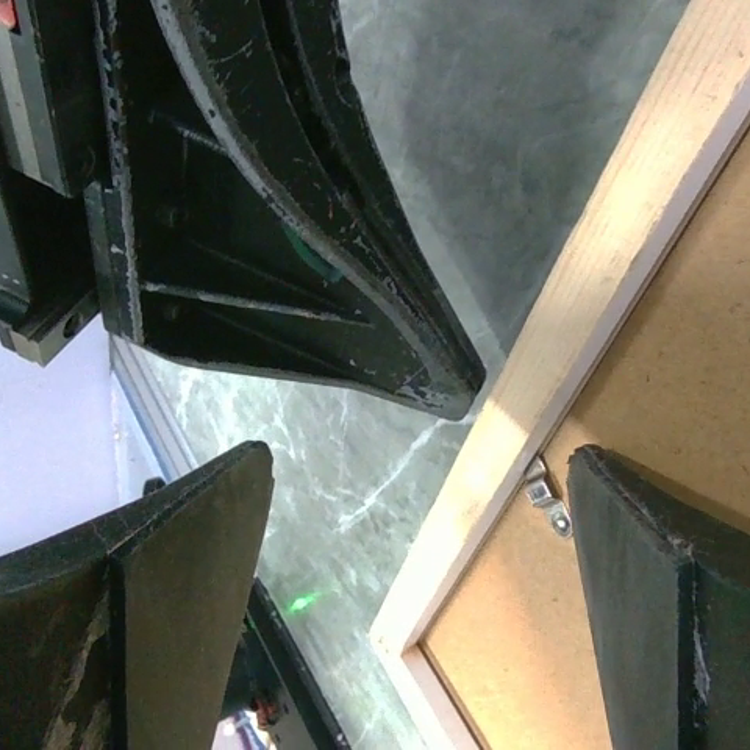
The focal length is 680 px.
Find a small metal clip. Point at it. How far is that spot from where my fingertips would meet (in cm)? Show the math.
Where the fingertips would meet: at (420, 457), depth ≈ 14.9 cm
Small metal clip: at (547, 500), depth ≈ 16.5 cm
Forward = object depth − fingertip depth = 16.5 − 14.9 = 1.6 cm
Right of the fingertips ≈ 3.0 cm
Down from the fingertips ≈ 1.3 cm
Straight-line distance = √(forward² + right² + down²) = √(1.6² + 3.0² + 1.3²) = 3.6 cm
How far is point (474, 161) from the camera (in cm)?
17.8
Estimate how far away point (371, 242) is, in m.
0.14
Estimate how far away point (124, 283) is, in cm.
14.2
